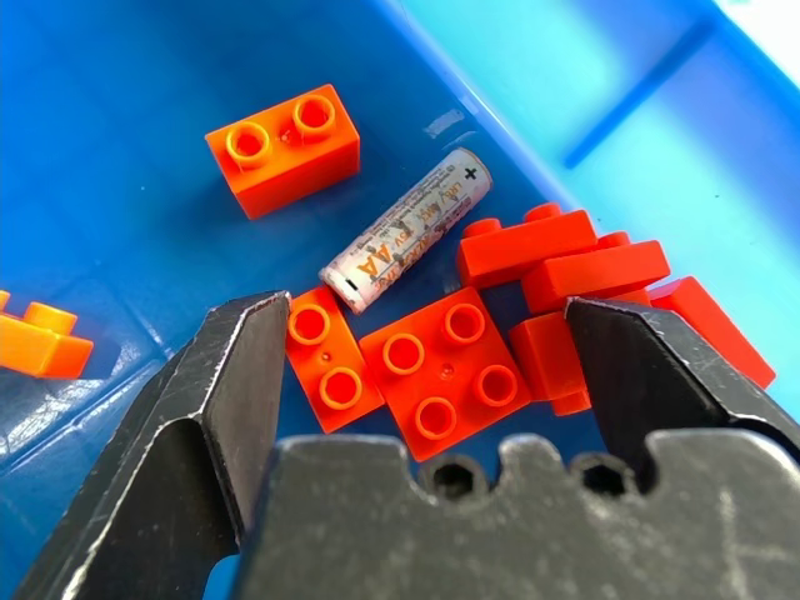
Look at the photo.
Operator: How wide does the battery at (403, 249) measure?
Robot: approx. 1.3 centimeters
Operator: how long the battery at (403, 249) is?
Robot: approx. 4.8 centimeters
